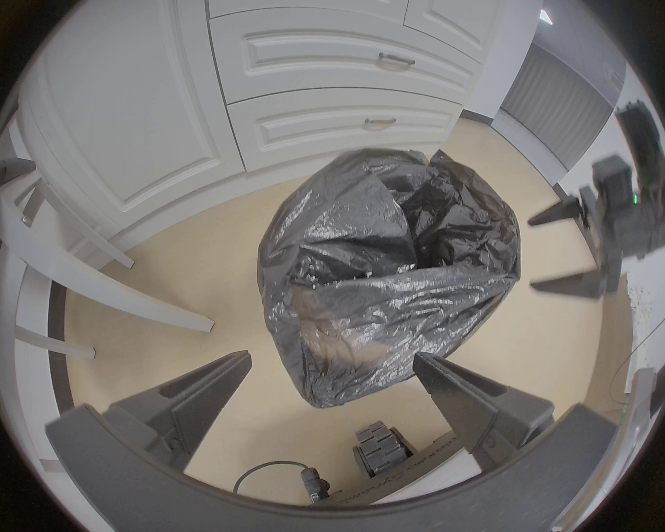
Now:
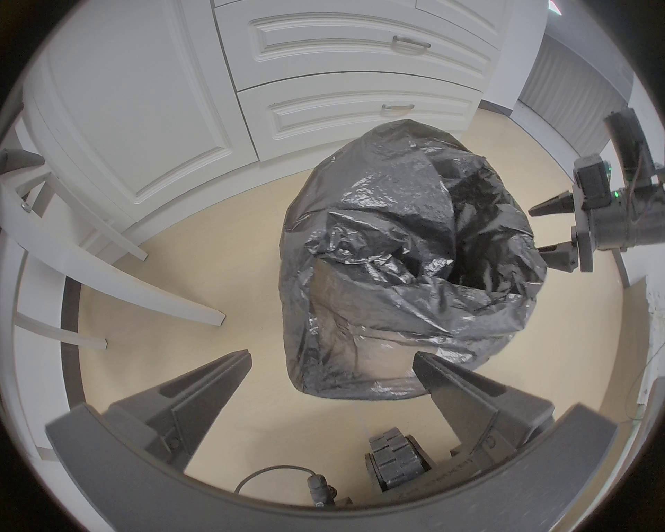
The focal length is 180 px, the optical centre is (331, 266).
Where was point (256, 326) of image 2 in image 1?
[244, 331]
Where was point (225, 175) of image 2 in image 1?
[212, 184]
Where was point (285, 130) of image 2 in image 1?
[271, 142]
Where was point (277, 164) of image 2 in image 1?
[263, 174]
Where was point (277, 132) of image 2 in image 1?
[264, 144]
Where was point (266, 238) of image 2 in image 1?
[252, 246]
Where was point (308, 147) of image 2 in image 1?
[292, 159]
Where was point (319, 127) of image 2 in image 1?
[304, 140]
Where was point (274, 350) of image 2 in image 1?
[262, 353]
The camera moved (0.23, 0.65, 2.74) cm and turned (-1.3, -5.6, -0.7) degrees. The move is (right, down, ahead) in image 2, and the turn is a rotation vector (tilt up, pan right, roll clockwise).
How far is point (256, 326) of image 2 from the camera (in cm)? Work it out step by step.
Match in image 1: (244, 331)
Lens distortion: too large to triangulate
Estimated depth ≈ 32.9 cm
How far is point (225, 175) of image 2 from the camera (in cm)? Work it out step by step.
Match in image 1: (212, 184)
Lens distortion: too large to triangulate
Estimated depth ≈ 39.4 cm
